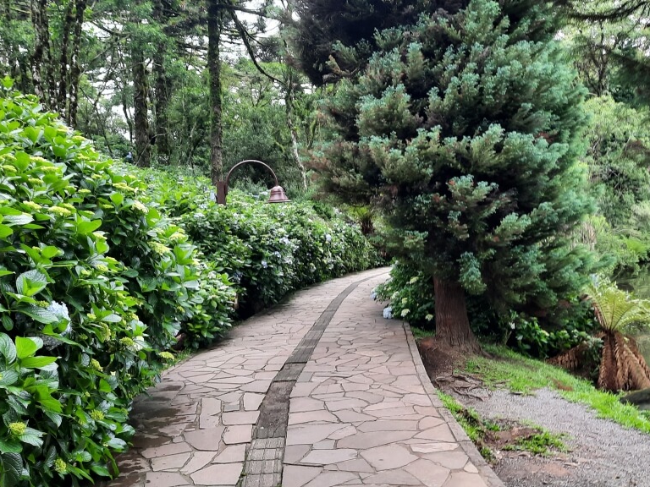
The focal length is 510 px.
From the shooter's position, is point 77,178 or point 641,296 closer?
point 77,178

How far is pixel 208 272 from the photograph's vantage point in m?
6.51

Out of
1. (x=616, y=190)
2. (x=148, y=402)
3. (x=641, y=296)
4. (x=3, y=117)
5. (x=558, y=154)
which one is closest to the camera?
(x=3, y=117)

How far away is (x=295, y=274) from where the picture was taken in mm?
10809

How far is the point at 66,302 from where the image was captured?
271 cm

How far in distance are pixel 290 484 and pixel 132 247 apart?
1.90 meters

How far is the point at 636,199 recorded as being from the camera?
807 inches

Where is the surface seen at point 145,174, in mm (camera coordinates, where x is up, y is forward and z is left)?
(1400, 10541, 3642)

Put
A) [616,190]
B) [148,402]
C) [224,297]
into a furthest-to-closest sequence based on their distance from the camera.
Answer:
1. [616,190]
2. [224,297]
3. [148,402]

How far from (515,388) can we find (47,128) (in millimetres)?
4850

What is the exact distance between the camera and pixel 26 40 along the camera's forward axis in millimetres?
12508

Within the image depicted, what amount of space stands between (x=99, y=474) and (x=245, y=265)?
5.13m

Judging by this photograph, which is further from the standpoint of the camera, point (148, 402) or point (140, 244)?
point (148, 402)

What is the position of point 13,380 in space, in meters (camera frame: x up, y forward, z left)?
(-0.54, 2.08, 1.23)

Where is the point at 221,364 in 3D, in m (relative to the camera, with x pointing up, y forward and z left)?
(-1.34, 5.72, 1.14)

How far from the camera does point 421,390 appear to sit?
4.60 metres

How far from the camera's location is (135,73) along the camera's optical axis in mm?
16550

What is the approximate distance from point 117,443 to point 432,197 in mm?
3973

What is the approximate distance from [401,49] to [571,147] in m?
2.40

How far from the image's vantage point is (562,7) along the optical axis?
258cm

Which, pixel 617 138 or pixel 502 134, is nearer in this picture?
pixel 502 134

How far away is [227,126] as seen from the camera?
23.6 metres

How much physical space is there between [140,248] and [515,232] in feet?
12.3
